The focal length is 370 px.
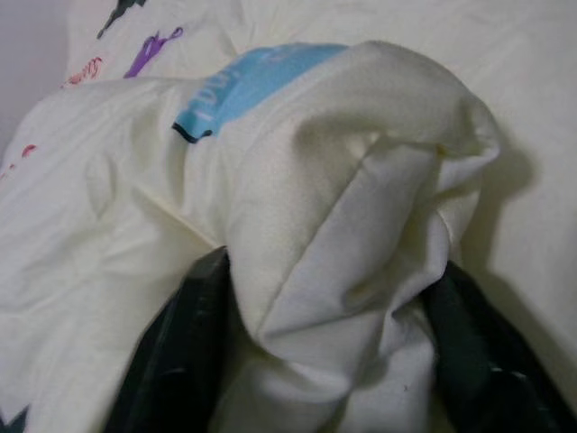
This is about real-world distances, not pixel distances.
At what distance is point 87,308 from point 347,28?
0.18 metres

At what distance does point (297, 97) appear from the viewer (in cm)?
7.9

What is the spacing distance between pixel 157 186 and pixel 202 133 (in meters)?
0.02

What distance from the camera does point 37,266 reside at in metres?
0.14

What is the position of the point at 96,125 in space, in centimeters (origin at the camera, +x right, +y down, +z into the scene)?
(-9.2, -4.0, 17.3)

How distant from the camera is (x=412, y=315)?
0.270 ft

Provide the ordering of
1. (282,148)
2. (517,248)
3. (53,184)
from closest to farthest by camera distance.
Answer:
(282,148), (517,248), (53,184)

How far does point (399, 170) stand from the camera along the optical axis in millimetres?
74

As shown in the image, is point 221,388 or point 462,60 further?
point 462,60

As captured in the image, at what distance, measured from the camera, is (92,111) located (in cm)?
18.8

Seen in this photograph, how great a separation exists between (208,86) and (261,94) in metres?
0.04

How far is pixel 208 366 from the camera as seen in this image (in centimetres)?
7.3

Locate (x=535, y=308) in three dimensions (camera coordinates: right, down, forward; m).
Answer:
(0.068, 0.027, 0.099)

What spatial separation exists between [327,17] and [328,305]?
7.50 inches

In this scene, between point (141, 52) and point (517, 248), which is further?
point (141, 52)

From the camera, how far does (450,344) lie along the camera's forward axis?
7.6 centimetres

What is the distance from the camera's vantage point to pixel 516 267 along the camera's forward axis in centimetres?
10.6

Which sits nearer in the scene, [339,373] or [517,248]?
[339,373]

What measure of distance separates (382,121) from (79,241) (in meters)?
0.12

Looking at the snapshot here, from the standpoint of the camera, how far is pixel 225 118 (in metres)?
0.11

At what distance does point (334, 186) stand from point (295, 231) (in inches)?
0.45

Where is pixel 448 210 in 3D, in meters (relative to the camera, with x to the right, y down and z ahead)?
(0.038, 0.000, 0.087)

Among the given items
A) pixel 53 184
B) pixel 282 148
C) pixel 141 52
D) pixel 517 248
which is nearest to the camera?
pixel 282 148
